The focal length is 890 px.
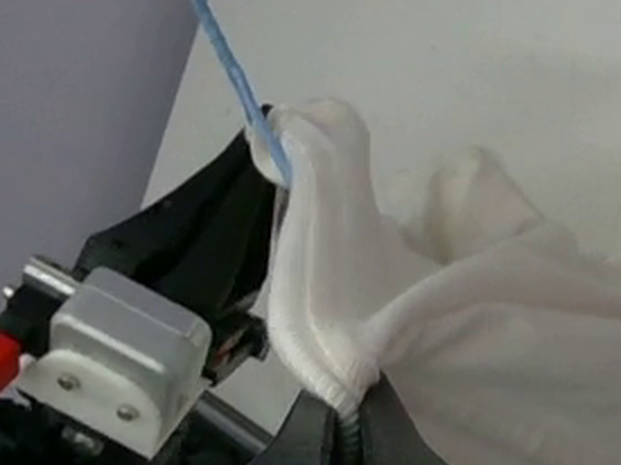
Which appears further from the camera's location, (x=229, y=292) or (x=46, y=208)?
(x=46, y=208)

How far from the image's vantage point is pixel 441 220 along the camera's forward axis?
59.0 centimetres

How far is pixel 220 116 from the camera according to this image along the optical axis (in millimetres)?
818

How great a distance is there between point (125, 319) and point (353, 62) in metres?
0.484

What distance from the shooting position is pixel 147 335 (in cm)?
26.6

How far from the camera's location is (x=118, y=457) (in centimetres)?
34.1

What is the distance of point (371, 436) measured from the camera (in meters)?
0.107

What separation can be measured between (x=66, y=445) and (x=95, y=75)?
0.577m

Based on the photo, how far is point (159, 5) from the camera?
0.879 meters

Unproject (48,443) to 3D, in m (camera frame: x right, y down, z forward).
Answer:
(-0.098, 0.080, 0.338)

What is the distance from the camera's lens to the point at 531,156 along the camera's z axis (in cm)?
59.0

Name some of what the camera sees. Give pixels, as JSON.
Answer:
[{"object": "hanger wire", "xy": [204, 14]}]

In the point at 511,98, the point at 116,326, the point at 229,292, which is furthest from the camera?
the point at 511,98

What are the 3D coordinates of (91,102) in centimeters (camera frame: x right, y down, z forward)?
(-20.8, -12.3, 86.2)

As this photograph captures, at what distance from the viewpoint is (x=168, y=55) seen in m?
0.900

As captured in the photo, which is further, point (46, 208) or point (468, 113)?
point (46, 208)

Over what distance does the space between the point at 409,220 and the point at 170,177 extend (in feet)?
1.021

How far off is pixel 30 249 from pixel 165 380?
2.114 feet
